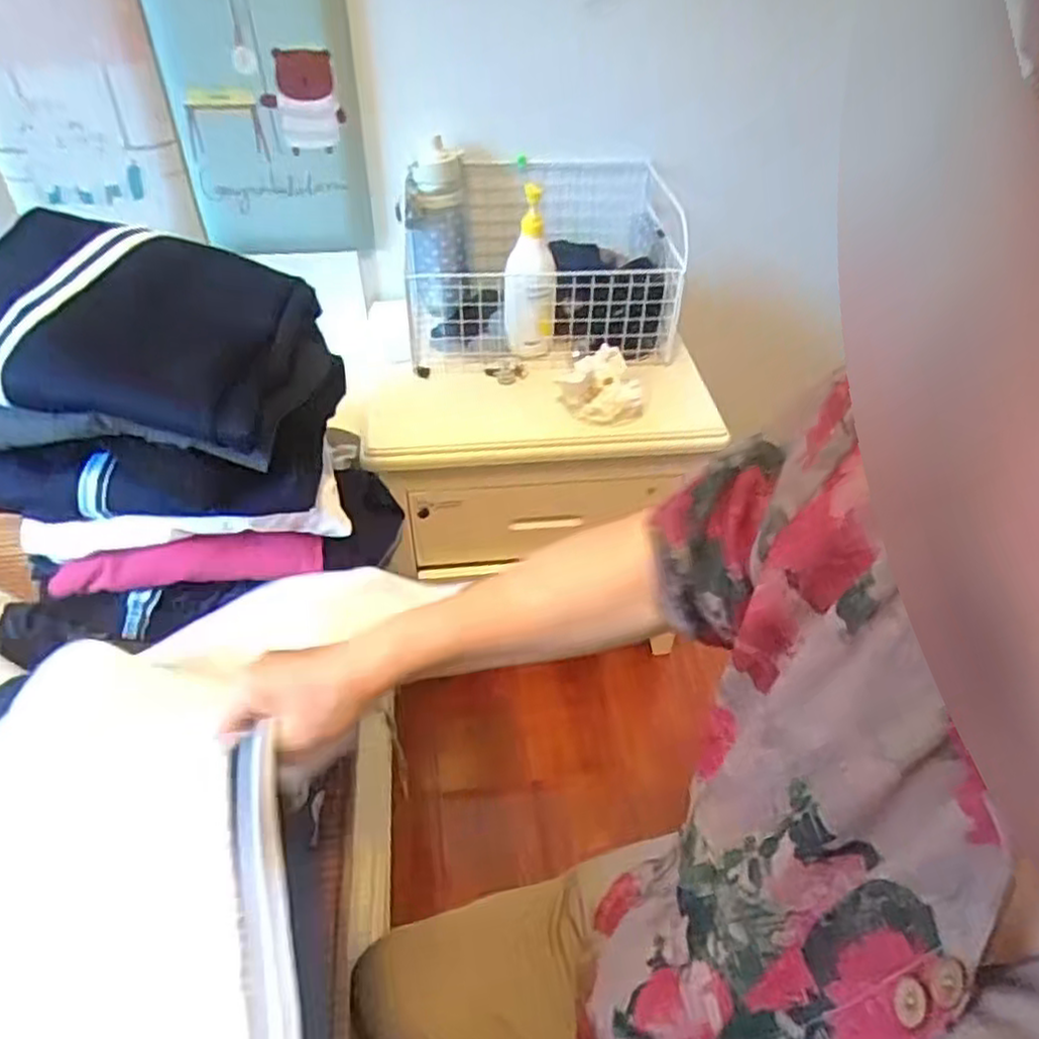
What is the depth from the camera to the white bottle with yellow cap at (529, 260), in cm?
103.2
